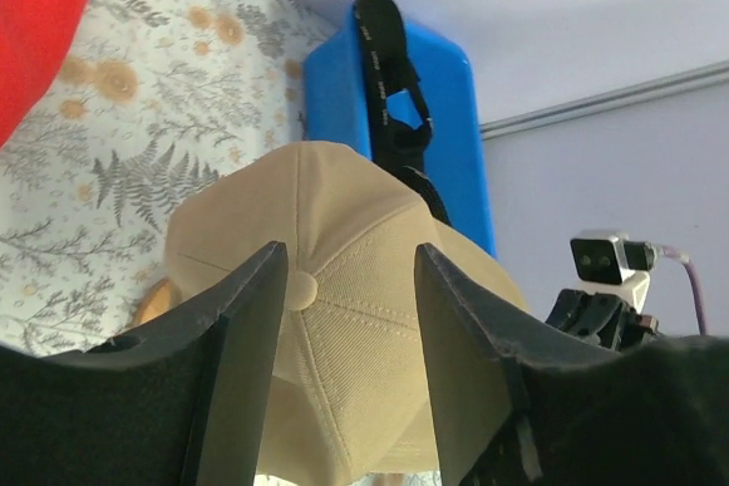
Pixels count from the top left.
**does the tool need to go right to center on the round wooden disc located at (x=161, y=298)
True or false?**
False.

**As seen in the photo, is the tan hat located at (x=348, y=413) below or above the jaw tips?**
The tan hat located at (x=348, y=413) appears below the jaw tips in the photo.

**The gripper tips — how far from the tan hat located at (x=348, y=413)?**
Approximately 8.4 cm.

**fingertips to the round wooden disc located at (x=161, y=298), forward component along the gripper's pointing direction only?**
The round wooden disc located at (x=161, y=298) is 14.5 cm ahead.

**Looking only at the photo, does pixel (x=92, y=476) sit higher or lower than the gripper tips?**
In the photo, pixel (x=92, y=476) appears lower than the gripper tips.

